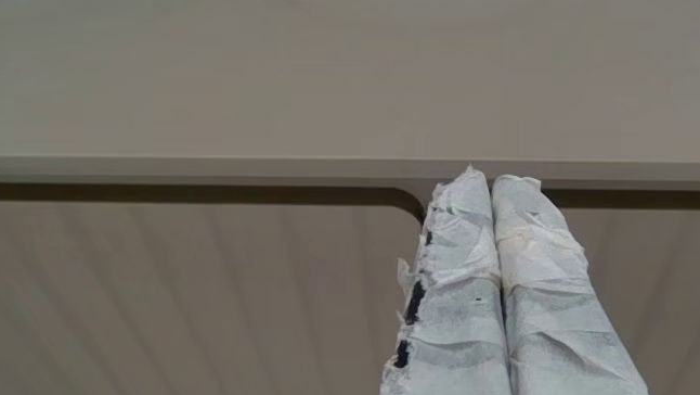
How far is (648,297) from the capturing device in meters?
0.46

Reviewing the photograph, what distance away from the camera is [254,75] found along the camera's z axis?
1.486ft

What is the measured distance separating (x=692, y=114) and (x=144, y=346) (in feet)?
1.39

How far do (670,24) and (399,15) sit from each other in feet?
0.59

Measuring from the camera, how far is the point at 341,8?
0.50 metres

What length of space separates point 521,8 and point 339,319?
0.25m

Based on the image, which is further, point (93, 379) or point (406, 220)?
point (93, 379)

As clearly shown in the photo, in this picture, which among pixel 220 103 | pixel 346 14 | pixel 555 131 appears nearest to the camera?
pixel 555 131

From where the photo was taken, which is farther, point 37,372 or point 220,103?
point 37,372

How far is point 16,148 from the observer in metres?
0.43

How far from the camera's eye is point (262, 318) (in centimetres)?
51.5

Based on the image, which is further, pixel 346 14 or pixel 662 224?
pixel 346 14

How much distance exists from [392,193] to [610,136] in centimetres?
12.9

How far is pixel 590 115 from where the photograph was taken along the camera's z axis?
1.325 ft

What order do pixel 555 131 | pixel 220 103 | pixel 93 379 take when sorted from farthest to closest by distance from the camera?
pixel 93 379, pixel 220 103, pixel 555 131

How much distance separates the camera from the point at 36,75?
0.47m

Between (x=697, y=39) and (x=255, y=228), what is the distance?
30.8 cm

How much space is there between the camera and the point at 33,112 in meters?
0.45

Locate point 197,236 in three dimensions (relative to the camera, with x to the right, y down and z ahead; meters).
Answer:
(-0.093, 0.024, 0.451)

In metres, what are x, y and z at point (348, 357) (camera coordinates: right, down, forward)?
(0.000, 0.123, 0.544)

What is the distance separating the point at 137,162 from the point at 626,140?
27.5cm

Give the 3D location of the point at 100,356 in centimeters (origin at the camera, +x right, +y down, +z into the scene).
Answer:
(-19.5, 12.6, 57.7)

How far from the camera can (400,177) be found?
0.40 m
